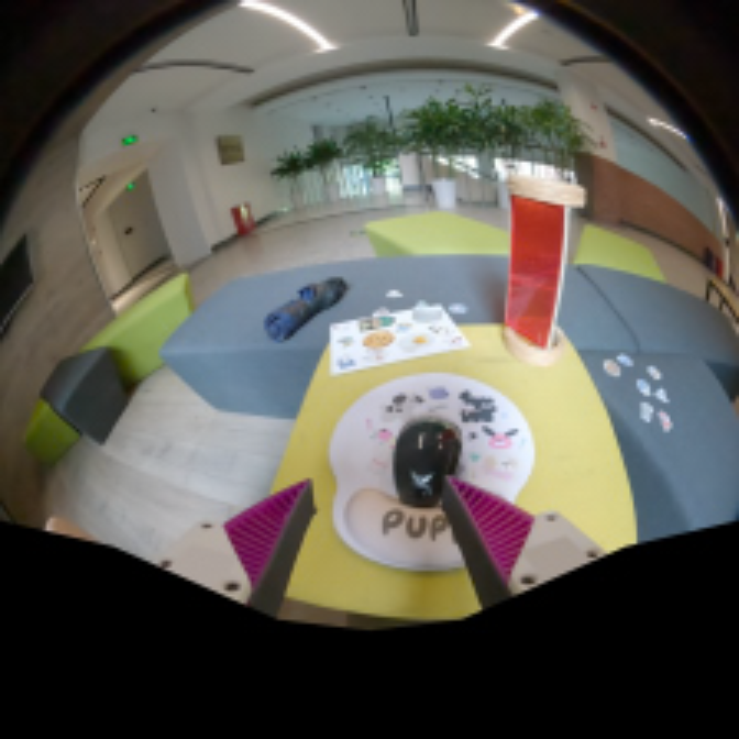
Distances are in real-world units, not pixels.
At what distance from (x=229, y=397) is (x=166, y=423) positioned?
18.54 inches

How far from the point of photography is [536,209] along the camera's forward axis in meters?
0.256

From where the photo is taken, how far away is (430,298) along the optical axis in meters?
0.635

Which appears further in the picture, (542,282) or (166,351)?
(166,351)

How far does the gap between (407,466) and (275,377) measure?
0.543m

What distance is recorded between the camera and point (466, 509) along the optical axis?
11.3 centimetres

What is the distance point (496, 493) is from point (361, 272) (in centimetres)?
72.5

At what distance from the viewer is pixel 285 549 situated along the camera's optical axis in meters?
0.093

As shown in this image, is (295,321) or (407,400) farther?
(295,321)

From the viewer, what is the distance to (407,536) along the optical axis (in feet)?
0.698

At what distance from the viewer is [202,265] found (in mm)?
3456

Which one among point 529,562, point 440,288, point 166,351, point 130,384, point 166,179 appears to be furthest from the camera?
point 166,179

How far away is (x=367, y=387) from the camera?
0.386 m

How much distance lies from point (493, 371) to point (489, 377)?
0.050 ft

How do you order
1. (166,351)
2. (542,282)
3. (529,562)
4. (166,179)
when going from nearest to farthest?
(529,562) < (542,282) < (166,351) < (166,179)

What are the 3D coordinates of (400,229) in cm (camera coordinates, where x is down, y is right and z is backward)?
(-61.8, 13.7, -116.9)

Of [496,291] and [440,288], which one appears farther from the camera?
[440,288]

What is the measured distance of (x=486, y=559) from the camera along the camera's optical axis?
77 mm

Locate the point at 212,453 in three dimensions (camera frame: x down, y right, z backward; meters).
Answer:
(0.296, -0.549, -0.871)

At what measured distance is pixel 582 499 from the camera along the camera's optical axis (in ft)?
0.683

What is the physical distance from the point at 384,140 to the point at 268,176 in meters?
2.557

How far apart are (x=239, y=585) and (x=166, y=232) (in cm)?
560.7

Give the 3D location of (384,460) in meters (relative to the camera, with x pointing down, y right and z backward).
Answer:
(0.096, 0.015, -0.293)
